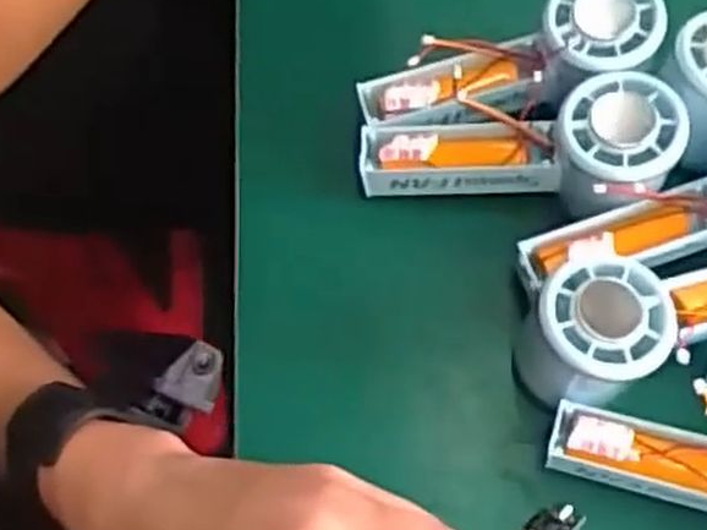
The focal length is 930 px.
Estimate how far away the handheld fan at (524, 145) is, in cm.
45.1
